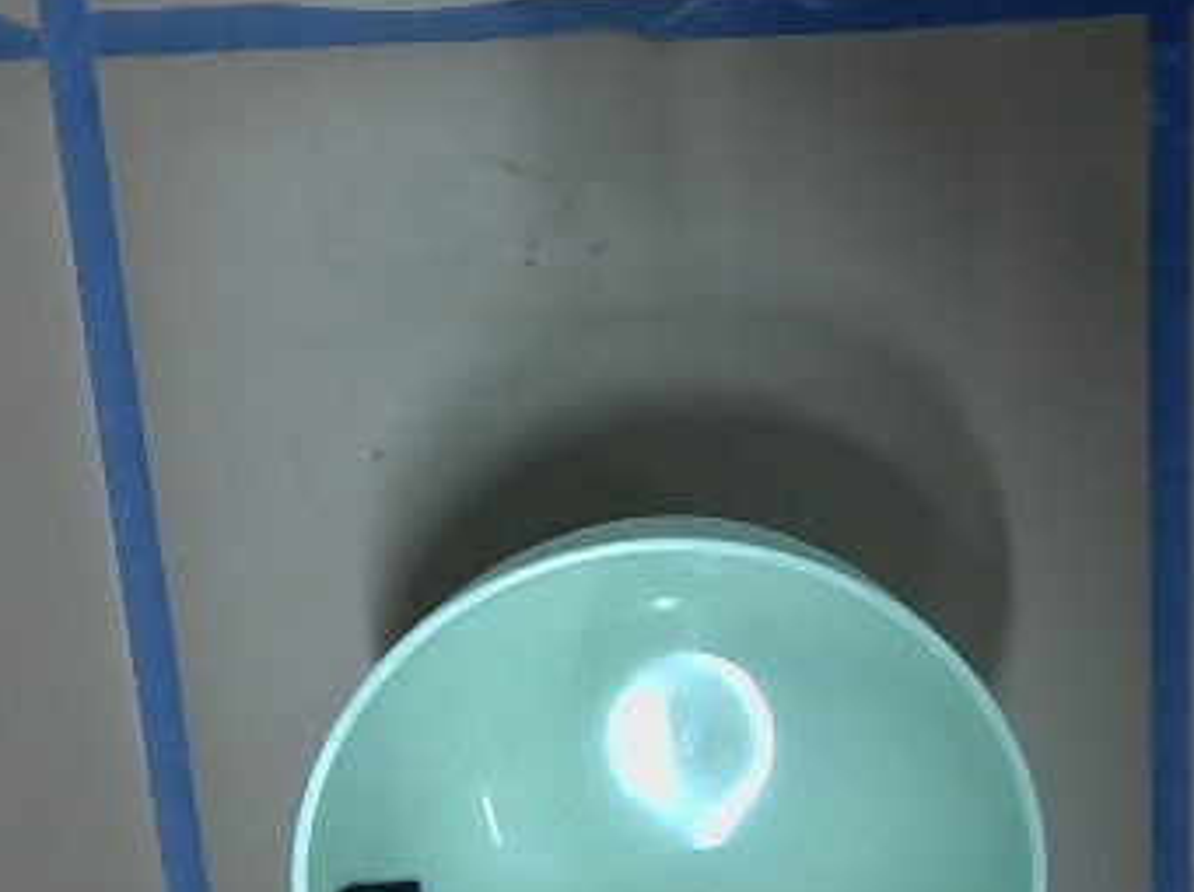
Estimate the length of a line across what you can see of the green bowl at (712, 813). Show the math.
True size ≈ 14.5 cm
Edge pixels: (295, 841), (1041, 841)
Size in the image = 1041 - 295 = 746 px
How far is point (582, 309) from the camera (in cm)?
36.8
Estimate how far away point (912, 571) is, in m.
0.387
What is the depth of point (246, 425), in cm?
36.9
